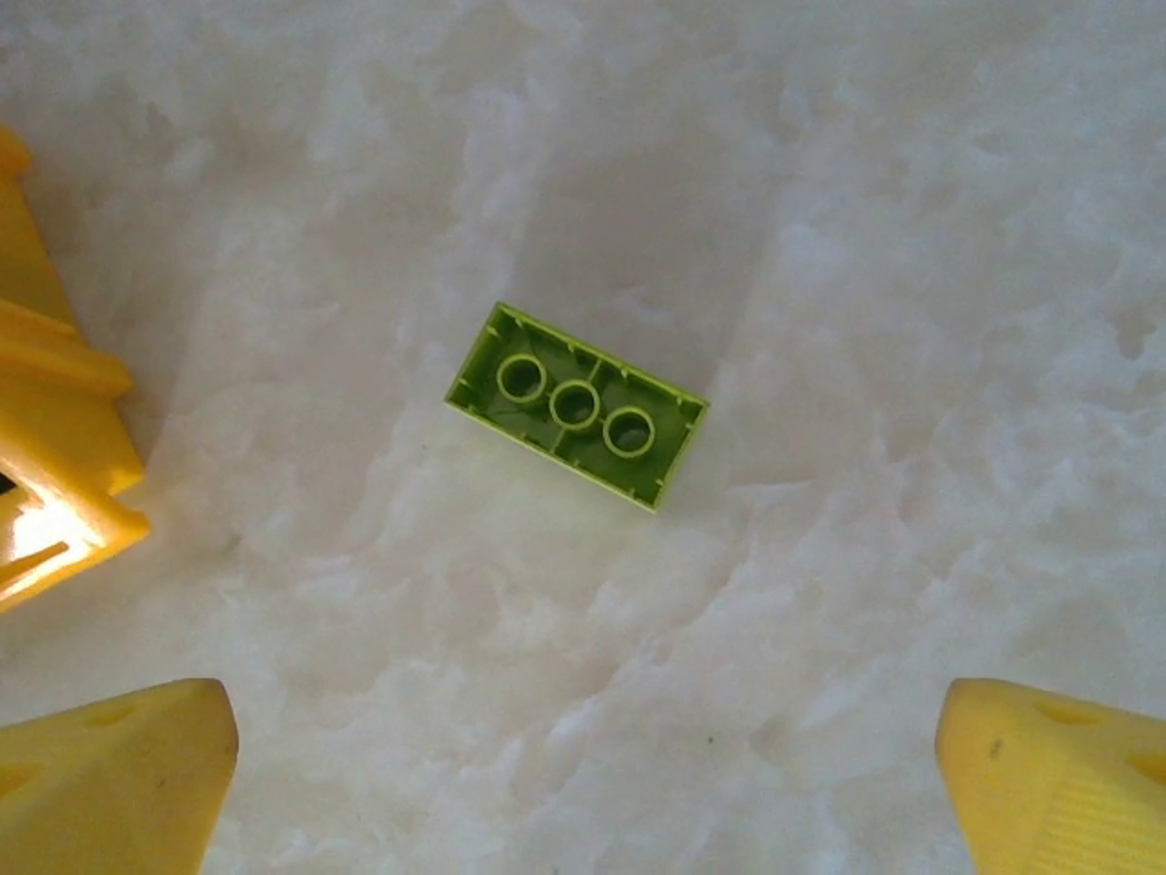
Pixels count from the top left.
the green lego estimated length = 6.2 cm
width across the green lego = 3.1 cm
sensor-to-green lego distance = 19.0 cm
